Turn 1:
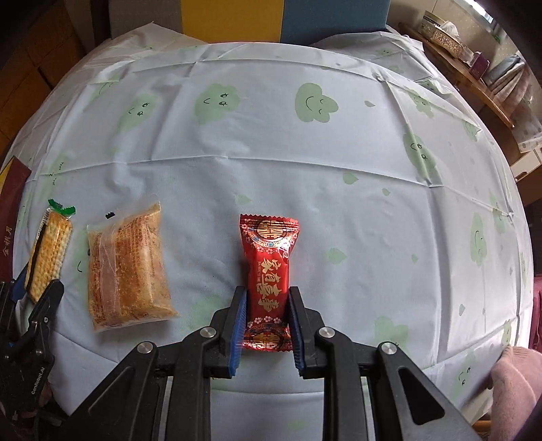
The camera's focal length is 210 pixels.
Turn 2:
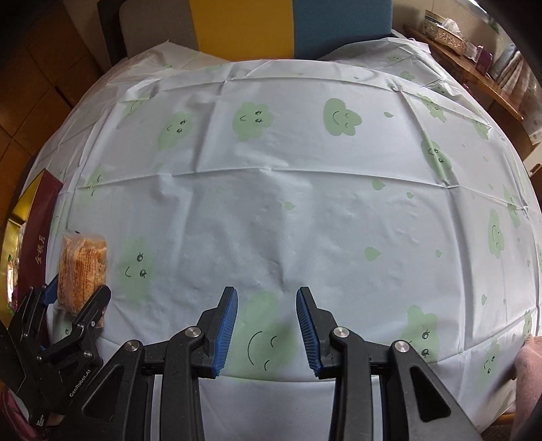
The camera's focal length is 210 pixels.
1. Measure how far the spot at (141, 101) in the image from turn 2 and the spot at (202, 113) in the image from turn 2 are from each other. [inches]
roughly 5.9 inches
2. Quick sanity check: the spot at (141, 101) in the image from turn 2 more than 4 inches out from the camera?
yep
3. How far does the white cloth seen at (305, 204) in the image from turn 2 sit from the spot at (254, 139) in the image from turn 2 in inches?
roughly 3.4 inches
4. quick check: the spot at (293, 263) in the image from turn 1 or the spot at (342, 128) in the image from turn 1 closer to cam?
the spot at (293, 263) in the image from turn 1
